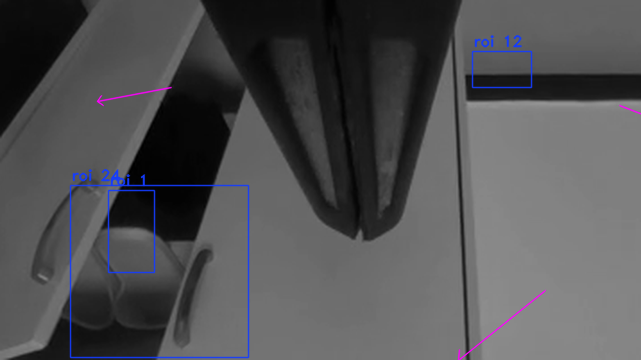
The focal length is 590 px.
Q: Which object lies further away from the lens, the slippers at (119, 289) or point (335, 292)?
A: The slippers at (119, 289)
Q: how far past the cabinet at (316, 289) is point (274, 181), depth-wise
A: ~9.4 cm
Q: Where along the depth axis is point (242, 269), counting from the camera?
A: ~49.7 cm
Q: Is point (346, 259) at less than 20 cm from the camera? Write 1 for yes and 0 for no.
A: 0
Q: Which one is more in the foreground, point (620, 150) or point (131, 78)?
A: Point (131, 78)
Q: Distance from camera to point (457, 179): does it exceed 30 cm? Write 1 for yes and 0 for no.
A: 1
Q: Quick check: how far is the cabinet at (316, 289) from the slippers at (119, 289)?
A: ~27.9 cm
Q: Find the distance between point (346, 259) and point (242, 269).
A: ~8.6 cm
